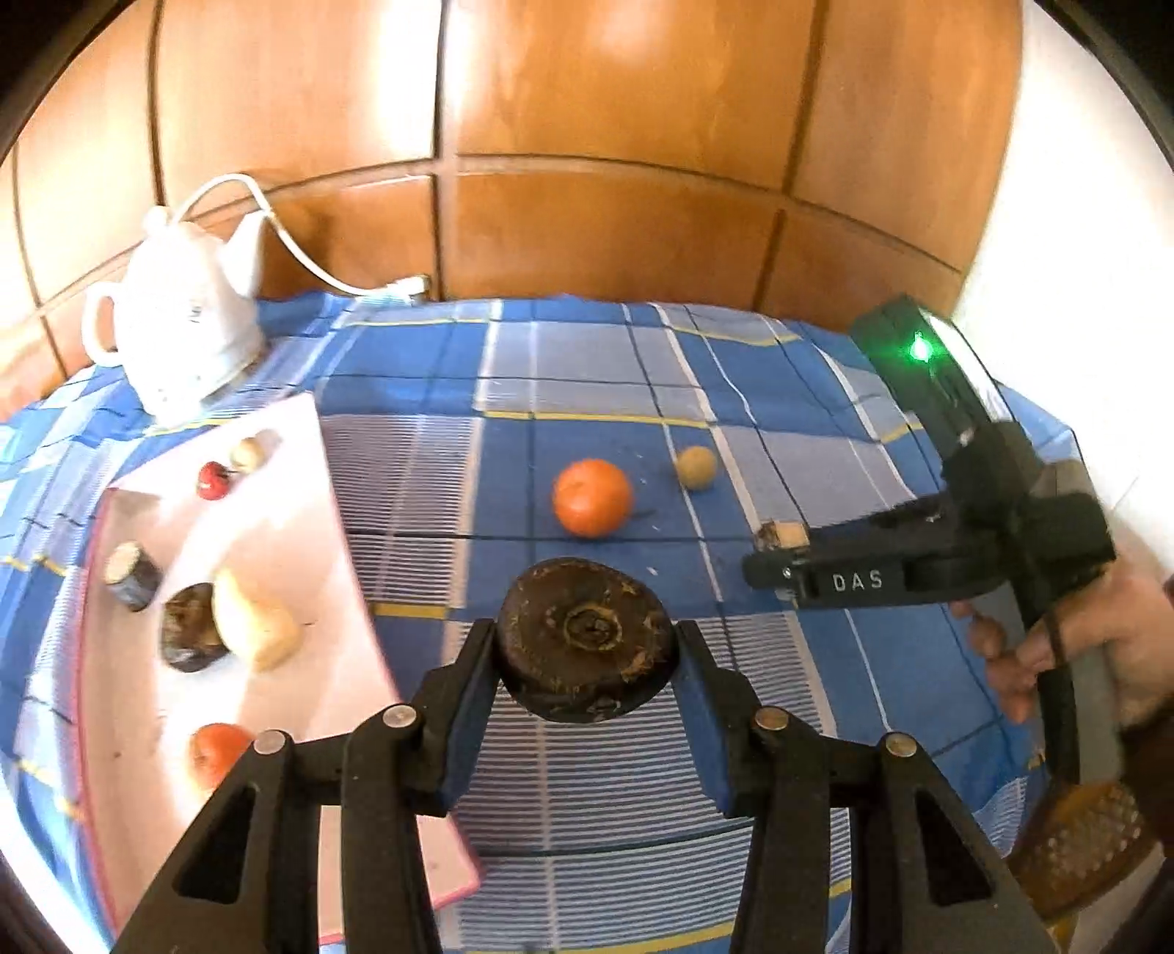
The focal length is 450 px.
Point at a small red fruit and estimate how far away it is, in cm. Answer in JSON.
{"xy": [213, 481], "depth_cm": 21.1}
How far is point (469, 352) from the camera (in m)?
0.359
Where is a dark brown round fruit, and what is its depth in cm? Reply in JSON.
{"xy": [585, 635], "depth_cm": 10.2}
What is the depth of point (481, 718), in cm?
8.6
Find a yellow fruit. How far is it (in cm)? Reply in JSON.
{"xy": [694, 467], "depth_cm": 26.9}
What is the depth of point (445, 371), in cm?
33.7
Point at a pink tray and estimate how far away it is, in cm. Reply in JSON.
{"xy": [344, 557], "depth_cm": 17.7}
